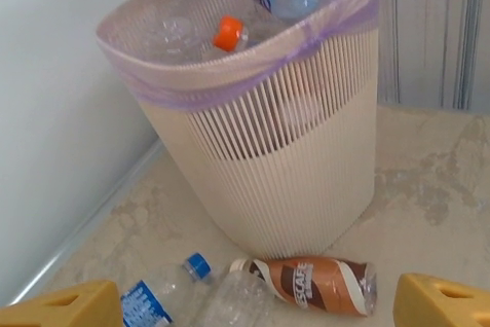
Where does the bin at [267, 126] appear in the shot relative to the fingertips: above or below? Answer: above
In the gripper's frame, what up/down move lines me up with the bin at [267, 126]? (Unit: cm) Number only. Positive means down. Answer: 6
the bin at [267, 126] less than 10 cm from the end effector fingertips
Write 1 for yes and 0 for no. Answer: 0
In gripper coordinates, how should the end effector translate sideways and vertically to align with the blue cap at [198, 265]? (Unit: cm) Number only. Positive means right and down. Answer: -7, 27
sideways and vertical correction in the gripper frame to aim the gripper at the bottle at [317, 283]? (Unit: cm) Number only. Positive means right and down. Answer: 7, 23
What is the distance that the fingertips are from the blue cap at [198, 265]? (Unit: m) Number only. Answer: 0.41
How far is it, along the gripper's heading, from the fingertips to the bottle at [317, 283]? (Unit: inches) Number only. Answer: 9
